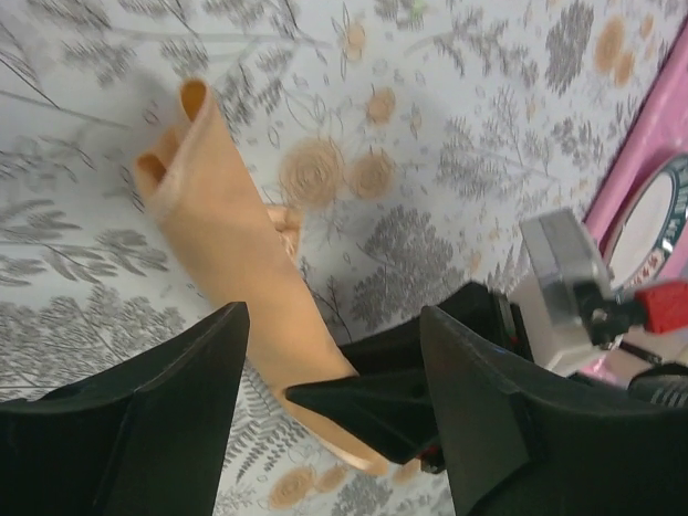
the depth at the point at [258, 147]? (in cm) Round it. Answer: about 21 centimeters
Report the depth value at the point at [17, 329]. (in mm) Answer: about 173 millimeters
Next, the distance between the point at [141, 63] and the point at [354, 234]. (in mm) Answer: about 143 millimeters
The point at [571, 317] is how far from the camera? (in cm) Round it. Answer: about 18 centimeters
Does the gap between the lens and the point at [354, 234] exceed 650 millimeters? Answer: no
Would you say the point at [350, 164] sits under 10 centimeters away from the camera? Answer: no
